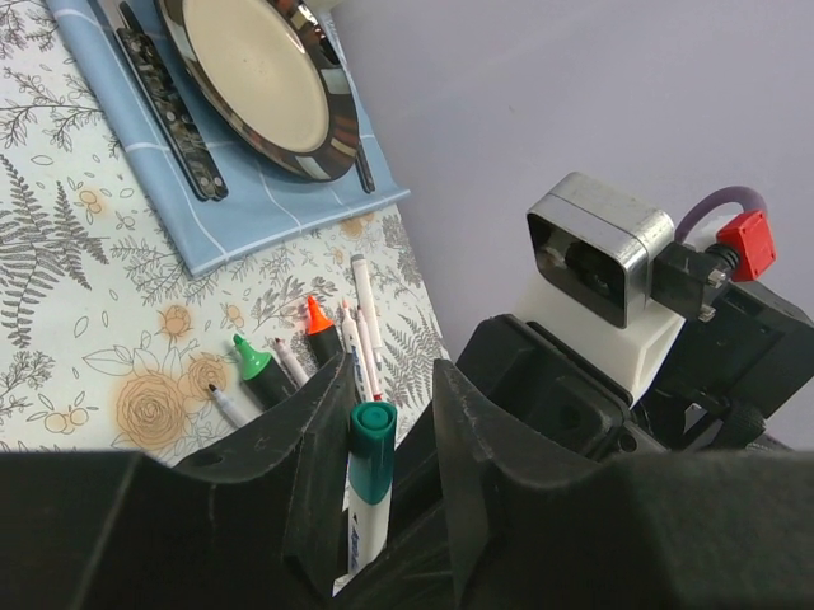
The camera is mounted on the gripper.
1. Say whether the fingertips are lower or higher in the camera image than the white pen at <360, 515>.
The fingertips are higher in the camera image.
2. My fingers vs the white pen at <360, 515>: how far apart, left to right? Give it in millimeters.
10 mm to the left, more or less.
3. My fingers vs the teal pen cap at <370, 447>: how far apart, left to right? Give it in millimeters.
5 mm to the left, more or less.
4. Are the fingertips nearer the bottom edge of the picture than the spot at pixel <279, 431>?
No.
